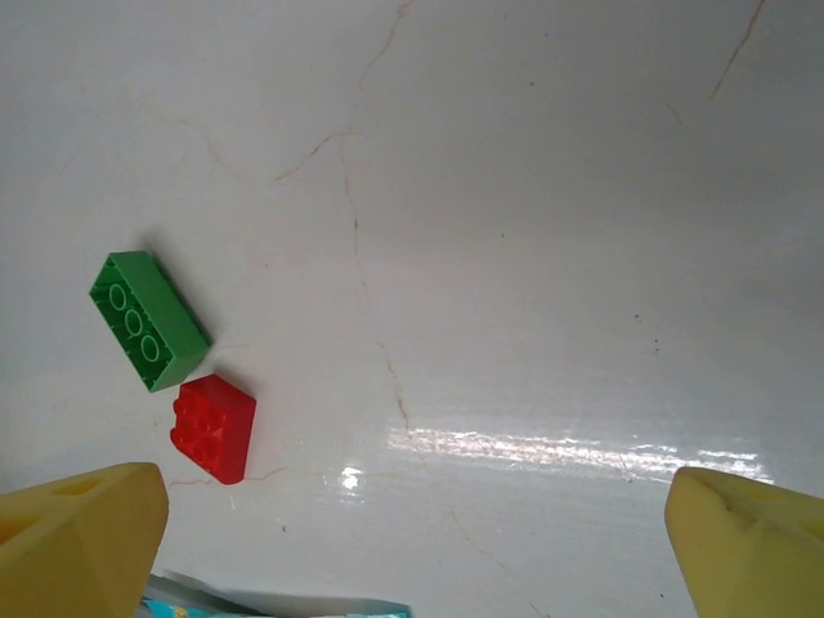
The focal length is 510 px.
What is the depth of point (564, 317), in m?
0.162
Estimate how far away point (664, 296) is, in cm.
14.7
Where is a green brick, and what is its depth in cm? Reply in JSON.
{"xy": [156, 328], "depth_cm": 23.1}
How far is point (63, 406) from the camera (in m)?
0.335
